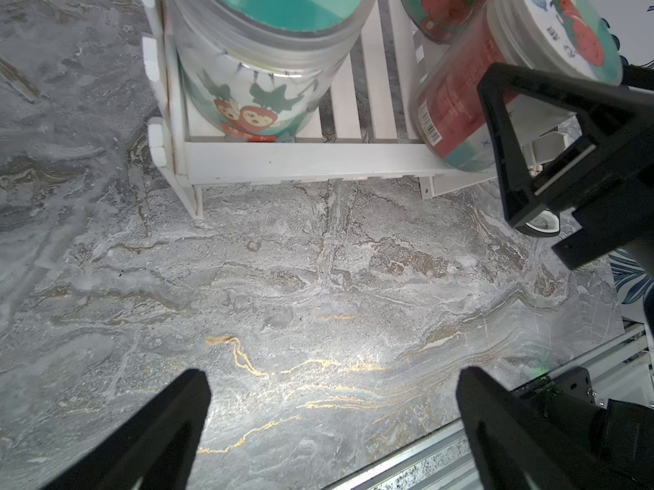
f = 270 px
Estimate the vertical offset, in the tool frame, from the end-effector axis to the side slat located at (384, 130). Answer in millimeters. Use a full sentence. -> In the gripper frame, the vertical correction needed to align with the side slat located at (384, 130) is 58 mm up.
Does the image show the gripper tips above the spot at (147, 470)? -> Yes.
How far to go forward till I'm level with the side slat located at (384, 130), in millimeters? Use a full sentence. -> Along where the gripper points, the separation between its tips and the side slat located at (384, 130) is 154 mm.
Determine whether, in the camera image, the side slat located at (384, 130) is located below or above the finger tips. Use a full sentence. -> The side slat located at (384, 130) appears above the finger tips in the camera image.
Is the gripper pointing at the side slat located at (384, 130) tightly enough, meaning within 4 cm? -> No.
